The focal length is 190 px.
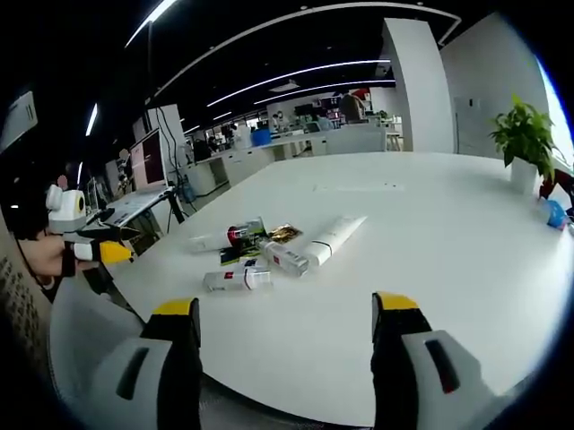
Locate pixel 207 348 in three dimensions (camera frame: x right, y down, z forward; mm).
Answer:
(-106, 183, 192)

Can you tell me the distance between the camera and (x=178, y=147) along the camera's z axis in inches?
138.33

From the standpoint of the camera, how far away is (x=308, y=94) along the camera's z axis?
484.5 cm

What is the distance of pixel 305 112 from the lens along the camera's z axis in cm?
478.9

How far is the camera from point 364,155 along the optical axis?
37.70 inches

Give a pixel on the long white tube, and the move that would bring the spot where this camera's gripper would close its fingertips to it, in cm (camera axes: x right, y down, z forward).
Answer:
(334,237), offset (7.6, -1.4, 19.8)

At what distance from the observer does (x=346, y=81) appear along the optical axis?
4.428m

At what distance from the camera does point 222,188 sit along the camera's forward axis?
3.708 metres

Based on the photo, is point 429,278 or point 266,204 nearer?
point 429,278

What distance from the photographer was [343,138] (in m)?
1.195

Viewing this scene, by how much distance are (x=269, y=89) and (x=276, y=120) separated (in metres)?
1.105

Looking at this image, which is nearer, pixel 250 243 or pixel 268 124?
pixel 250 243

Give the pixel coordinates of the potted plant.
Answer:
(526, 144)

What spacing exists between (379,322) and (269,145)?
2794 millimetres

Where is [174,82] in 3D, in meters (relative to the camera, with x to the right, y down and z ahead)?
(-2.341, -2.777, 2.732)

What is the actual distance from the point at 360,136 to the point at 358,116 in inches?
112.04

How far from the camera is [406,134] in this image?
2.165 meters

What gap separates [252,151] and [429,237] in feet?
9.022

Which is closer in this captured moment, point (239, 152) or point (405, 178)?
point (405, 178)

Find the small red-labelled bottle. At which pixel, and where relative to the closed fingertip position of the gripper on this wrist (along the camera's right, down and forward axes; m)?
(237,280), offset (-0.087, 0.050, 0.151)
